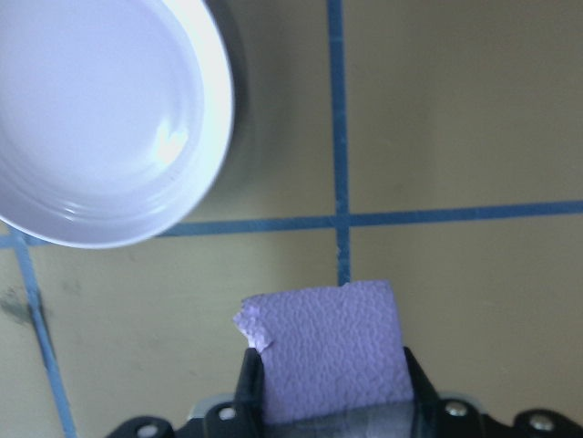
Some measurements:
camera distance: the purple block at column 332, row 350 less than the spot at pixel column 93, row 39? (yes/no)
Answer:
yes
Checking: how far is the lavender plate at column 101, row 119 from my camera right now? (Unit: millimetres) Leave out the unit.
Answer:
283
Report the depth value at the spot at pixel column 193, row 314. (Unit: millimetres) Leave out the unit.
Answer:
329
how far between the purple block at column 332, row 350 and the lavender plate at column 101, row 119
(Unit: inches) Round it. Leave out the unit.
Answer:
9
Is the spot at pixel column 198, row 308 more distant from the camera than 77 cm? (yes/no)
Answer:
no
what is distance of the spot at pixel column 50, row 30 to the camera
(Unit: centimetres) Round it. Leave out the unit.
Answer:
27
